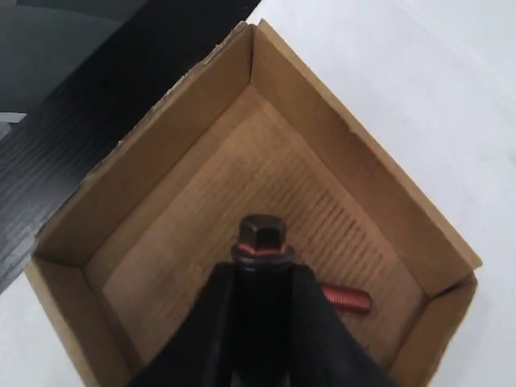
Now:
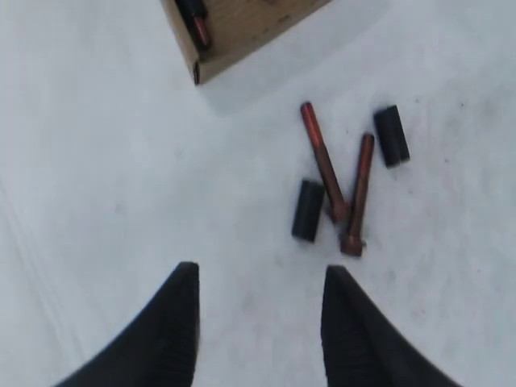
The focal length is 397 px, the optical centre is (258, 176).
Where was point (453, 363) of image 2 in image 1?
out of view
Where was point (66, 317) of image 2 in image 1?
out of view
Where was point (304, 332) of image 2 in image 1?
out of view
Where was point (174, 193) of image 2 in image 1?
out of view
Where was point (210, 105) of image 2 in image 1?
out of view
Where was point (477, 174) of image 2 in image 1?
out of view
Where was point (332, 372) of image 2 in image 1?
on the gripper
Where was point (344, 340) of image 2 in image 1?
on the gripper
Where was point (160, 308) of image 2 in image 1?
on the gripper
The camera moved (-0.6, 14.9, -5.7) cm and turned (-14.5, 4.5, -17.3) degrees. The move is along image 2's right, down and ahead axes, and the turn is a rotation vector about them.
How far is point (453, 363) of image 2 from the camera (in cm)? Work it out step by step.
Same point in image 1: out of view, so can't triangulate
Depth ≈ 28.2 cm
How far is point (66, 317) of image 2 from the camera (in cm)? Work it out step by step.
Same point in image 1: out of view, so can't triangulate
Depth ≈ 25.1 cm
